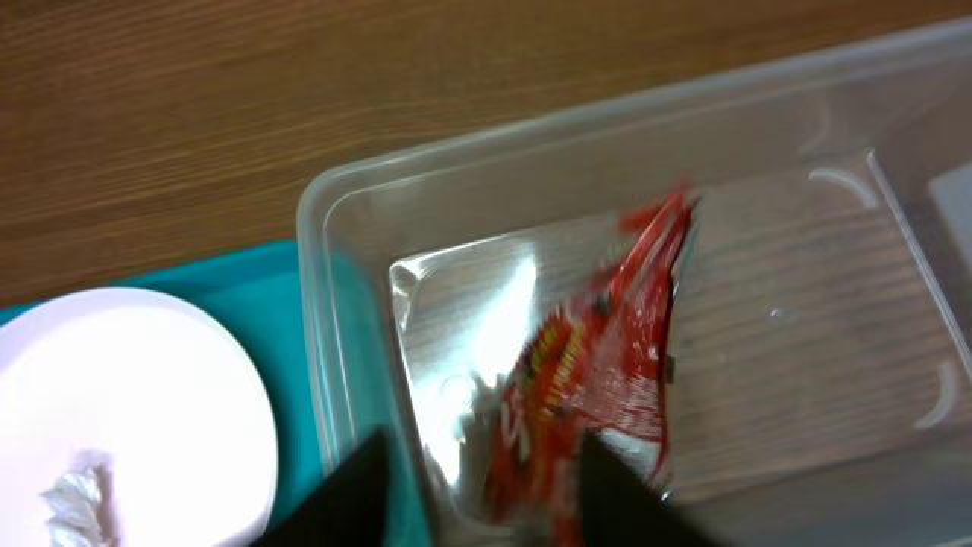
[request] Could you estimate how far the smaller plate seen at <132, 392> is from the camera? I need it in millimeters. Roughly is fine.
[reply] 263 mm.
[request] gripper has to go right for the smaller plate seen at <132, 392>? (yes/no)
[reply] No.
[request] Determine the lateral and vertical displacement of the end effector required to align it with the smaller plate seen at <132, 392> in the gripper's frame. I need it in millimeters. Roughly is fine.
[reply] Left: 189 mm; down: 98 mm.
